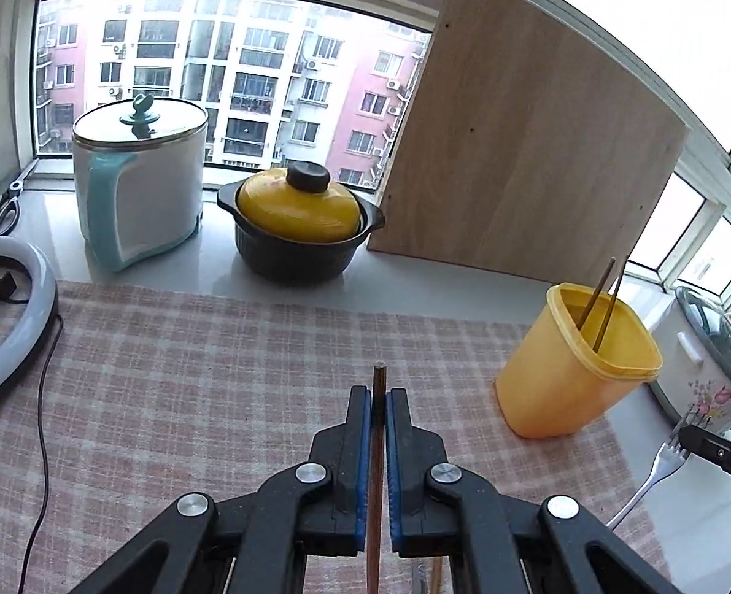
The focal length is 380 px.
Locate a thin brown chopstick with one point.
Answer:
(375,493)

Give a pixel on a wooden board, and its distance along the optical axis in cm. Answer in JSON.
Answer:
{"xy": [528, 149], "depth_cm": 48.3}

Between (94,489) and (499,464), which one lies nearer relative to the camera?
(94,489)

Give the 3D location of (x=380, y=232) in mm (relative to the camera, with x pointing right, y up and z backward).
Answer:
(21, 91, -529)

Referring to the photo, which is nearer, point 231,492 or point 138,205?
point 231,492

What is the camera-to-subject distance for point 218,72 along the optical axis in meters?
0.452

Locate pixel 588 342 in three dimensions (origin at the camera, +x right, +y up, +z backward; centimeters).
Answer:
(26.5, -5.3, -39.1)

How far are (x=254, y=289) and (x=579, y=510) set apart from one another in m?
0.399

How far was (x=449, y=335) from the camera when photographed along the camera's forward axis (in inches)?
17.89

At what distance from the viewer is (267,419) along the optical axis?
1.010ft

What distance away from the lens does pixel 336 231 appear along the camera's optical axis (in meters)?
0.405

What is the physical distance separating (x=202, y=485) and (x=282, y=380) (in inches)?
4.96

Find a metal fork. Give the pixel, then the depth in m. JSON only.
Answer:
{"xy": [660, 471], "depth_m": 0.192}

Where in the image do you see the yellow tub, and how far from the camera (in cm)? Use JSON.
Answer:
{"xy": [577, 370], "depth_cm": 28.8}

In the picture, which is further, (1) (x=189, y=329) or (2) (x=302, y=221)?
(2) (x=302, y=221)

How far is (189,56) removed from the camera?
0.422 metres

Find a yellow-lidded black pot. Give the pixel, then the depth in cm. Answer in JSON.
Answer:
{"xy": [301, 223], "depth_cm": 38.7}

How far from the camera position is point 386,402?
0.367 ft

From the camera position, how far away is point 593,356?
0.273 m

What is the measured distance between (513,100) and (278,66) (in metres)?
0.335

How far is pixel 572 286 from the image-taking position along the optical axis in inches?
13.91

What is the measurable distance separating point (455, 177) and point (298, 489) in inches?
19.28

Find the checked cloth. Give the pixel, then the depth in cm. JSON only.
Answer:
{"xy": [190, 382], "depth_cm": 30.8}
